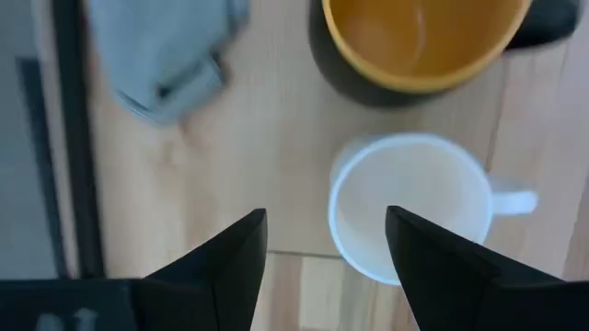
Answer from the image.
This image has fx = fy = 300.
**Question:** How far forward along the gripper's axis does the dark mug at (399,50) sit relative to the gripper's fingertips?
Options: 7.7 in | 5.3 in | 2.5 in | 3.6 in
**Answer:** 7.7 in

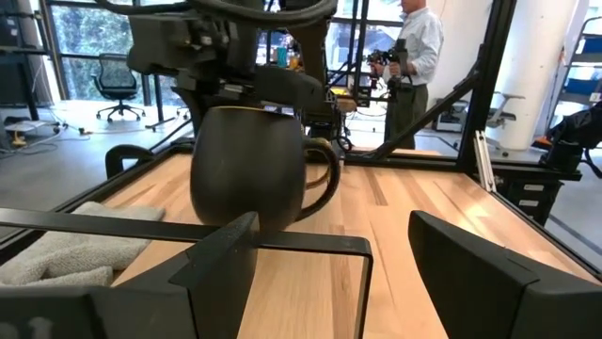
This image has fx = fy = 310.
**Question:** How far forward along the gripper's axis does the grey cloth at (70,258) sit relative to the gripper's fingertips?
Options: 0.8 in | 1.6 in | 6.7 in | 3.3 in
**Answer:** 6.7 in

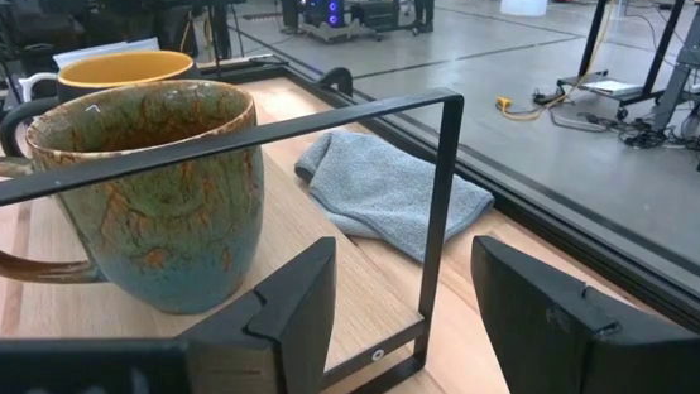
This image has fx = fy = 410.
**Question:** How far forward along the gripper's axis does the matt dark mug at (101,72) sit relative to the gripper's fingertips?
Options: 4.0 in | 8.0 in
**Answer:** 8.0 in

